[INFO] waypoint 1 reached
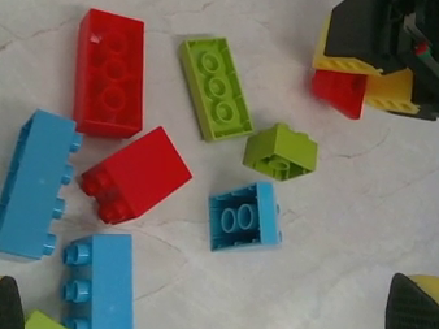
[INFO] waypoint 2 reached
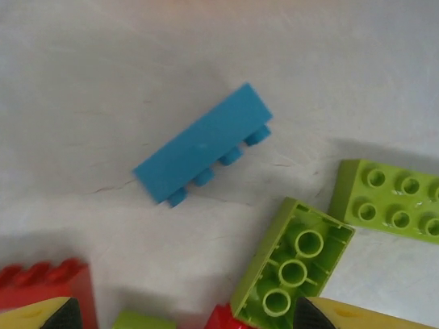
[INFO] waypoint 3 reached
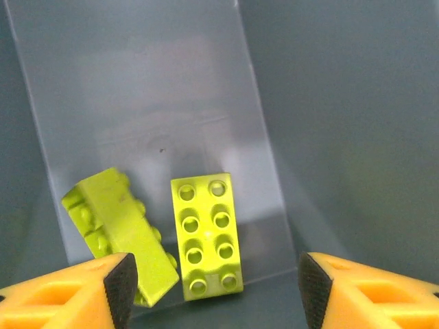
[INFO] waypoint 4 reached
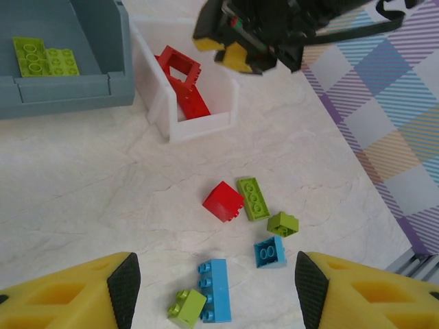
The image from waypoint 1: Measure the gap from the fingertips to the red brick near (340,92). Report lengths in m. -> 0.284 metres.
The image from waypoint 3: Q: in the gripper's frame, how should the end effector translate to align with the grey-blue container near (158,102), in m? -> Left 0.034 metres, up 0.037 metres.
